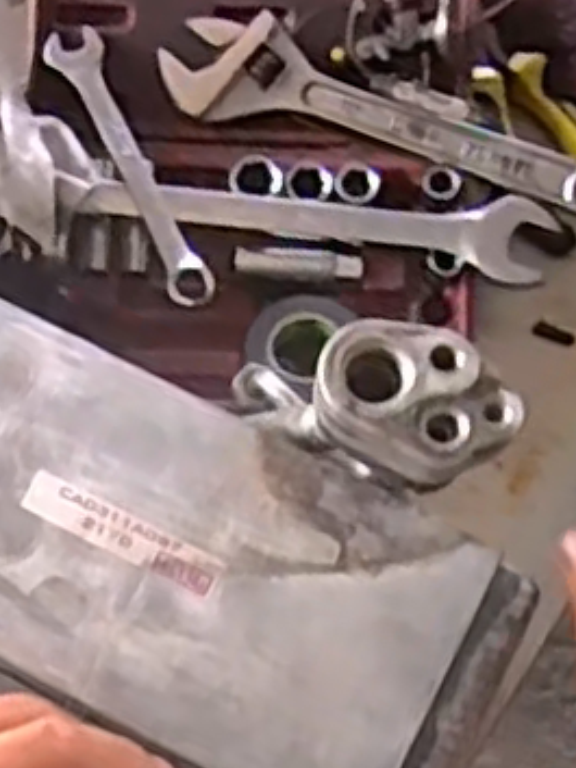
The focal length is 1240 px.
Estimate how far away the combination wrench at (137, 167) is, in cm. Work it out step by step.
Opposite edges: (59, 32), (205, 305)
Real size across the view: about 15.9 cm
Apparent size = sqrt((205 - 59)^2 + (305 - 32)^2) = 310 px
Depth = focal length * real size / apparent size = 1240 * 15.9 / 310 = 63.6 cm
